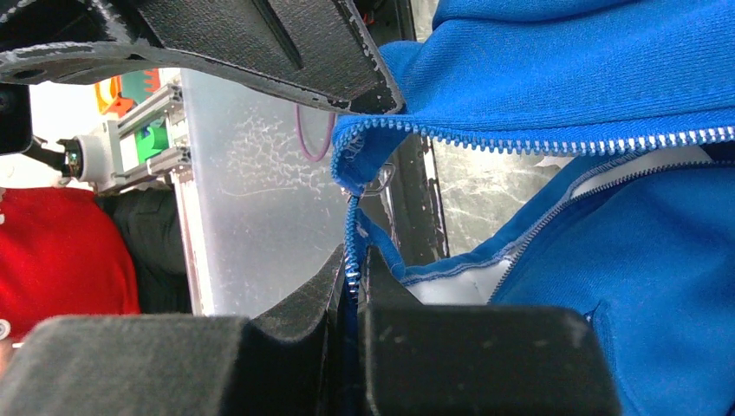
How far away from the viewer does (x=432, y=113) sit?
0.384 ft

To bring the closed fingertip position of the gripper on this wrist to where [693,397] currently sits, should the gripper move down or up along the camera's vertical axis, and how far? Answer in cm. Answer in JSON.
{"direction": "down", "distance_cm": 11.5}

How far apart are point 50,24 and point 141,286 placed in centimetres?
100.1

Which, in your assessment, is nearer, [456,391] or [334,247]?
[456,391]

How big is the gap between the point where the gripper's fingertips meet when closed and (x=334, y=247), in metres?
0.365

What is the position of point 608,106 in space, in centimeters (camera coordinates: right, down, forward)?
(6.6, -2.8, 10.6)

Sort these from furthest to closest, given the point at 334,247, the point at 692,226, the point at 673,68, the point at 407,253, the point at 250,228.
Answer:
the point at 250,228, the point at 334,247, the point at 407,253, the point at 692,226, the point at 673,68

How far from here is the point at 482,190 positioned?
1.262 ft

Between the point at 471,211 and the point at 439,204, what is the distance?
3.8 centimetres

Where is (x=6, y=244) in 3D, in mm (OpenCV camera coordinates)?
(-761, 80, 771)

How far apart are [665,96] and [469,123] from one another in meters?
0.053

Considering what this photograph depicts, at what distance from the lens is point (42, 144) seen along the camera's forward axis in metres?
0.800

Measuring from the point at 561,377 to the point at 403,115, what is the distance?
0.318ft

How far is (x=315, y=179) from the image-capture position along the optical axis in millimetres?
520

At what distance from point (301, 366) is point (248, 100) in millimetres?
611

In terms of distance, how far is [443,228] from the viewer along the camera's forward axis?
41.5cm

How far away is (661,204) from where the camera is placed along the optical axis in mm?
264

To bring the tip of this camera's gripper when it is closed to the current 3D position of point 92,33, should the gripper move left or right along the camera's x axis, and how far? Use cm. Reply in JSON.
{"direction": "left", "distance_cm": 7.4}

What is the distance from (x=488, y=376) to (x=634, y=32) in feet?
0.402

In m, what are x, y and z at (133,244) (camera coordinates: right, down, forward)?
(-0.587, 0.094, 0.907)

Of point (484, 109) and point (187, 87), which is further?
point (187, 87)

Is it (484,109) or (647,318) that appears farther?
(647,318)

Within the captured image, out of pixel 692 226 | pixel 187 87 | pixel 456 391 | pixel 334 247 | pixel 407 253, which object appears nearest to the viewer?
pixel 456 391

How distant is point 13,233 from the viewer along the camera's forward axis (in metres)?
0.788

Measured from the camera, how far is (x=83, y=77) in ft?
0.439

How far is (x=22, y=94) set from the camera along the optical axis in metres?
0.143

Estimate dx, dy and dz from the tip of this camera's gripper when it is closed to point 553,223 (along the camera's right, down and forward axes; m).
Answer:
(0.147, -0.005, 0.147)
